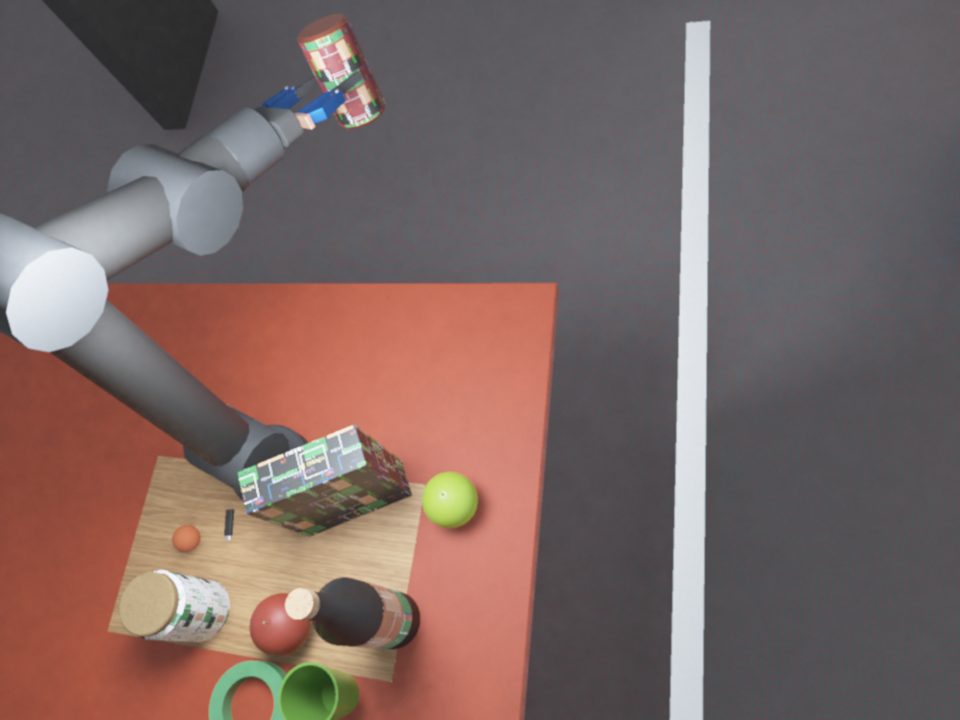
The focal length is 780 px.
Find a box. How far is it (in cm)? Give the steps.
Pixel: (325, 483)
Endpoints: (247, 514), (395, 455)
Span in pixels = √((395 − 247)² + (514 − 455)²) = 159 px
True span ≈ 21.4 cm
Depth = focal length × true span ÷ span in pixels = 780 × 21.4 ÷ 159 = 105.0 cm
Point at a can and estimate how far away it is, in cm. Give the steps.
Pixel: (338, 64)
Endpoints: (319, 83), (366, 60)
Span in pixels = √((366 − 319)² + (83 − 60)²) = 52 px
True span ≈ 6.5 cm
Depth = focal length × true span ÷ span in pixels = 780 × 6.5 ÷ 52 = 97.5 cm
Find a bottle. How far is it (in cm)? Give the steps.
Pixel: (357, 614)
Endpoints: (350, 646), (356, 579)
Span in pixels = √((356 − 350)² + (646 − 579)²) = 67 px
True span ≈ 7.4 cm
Depth = focal length × true span ÷ span in pixels = 780 × 7.4 ÷ 67 = 86.1 cm
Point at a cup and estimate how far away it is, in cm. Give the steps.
Pixel: (317, 693)
Endpoints: (279, 691), (358, 691)
Span in pixels = 358 − 279 = 79 px
True span ≈ 10.2 cm
Depth = focal length × true span ÷ span in pixels = 780 × 10.2 ÷ 79 = 100.7 cm
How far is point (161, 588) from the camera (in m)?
1.012
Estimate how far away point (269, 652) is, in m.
1.036
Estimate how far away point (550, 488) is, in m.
1.979
